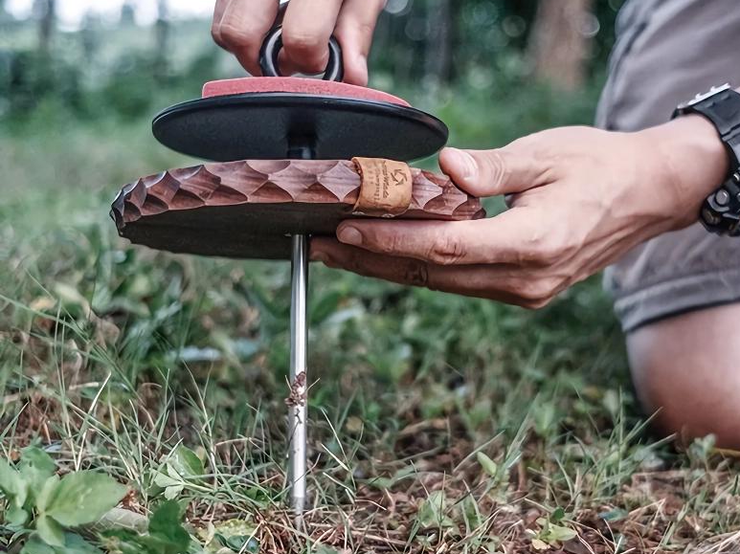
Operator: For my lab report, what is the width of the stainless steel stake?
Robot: approx. 0.6 cm
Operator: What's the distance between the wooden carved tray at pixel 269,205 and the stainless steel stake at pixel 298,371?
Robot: approx. 9.2 cm
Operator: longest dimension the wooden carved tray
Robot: approx. 14.0 cm
